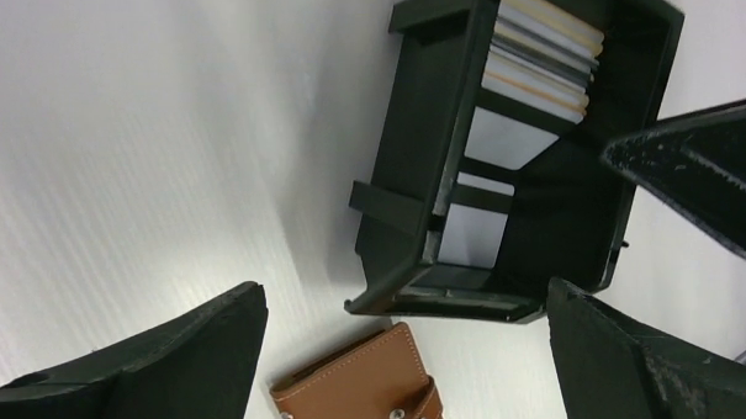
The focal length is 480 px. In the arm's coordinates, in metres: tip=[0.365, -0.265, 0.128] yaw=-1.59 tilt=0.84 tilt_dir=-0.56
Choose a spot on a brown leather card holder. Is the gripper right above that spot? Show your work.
Brown leather card holder: pixel (360, 409)
Going straight down, the gripper lands at: (300, 237)
Error right in the picture ≈ 0.027 m
Error up in the picture ≈ -0.100 m
Picture right, in the arm's axes = (cos(yaw), sin(yaw)) = (cos(-1.59), sin(-1.59)) = (-0.019, -1.000)
Picture up, in the arm's axes = (-sin(yaw), cos(yaw)) = (1.000, -0.019)
Move = error right × picture right + error up × picture up = 0.027 × (-0.019, -1.000) + (-0.100) × (1.000, -0.019) = (-0.101, -0.025) m
New position = tip + move = (0.365, -0.265) + (-0.101, -0.025) = (0.264, -0.290) m
Distance to move = √((-0.101)² + (-0.025)²) = 0.104 m
Lined up (within 0.02 m)? 0.104 ≥ 0.02, so no
